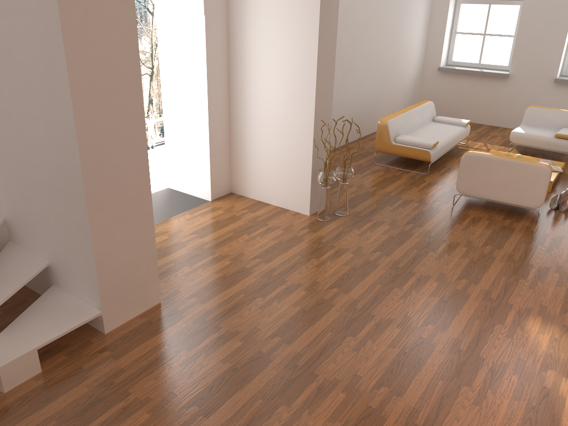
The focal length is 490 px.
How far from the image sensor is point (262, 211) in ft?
17.8

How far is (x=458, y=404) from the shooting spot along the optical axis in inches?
113

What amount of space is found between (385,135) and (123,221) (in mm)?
4515

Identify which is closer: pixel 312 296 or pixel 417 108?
pixel 312 296

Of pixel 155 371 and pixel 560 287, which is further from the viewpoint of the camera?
pixel 560 287

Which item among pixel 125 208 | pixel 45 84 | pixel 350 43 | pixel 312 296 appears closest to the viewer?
pixel 45 84

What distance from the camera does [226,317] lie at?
361cm

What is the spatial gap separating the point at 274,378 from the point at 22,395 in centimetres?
148

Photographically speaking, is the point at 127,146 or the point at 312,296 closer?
the point at 127,146

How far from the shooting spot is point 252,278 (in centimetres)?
412

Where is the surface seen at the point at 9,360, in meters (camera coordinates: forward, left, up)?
(2.85, 1.59, -0.86)

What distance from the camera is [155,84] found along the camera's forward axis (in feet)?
23.8

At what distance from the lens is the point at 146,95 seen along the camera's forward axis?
7.17 meters

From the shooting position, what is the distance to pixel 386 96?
8920mm

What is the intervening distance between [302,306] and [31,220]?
6.78 ft

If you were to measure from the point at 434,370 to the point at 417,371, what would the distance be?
106 mm

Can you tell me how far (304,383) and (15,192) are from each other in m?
2.41

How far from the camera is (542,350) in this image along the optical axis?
3359 millimetres

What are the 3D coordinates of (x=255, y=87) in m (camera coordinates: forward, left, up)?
(5.24, 0.30, 1.33)

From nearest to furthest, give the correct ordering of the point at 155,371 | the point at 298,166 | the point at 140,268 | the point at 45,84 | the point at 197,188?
the point at 45,84, the point at 155,371, the point at 140,268, the point at 298,166, the point at 197,188

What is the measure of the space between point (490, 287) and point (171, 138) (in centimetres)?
376

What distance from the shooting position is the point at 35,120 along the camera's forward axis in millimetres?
3051

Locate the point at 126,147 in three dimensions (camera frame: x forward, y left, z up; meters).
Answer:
(3.14, 1.01, 0.42)
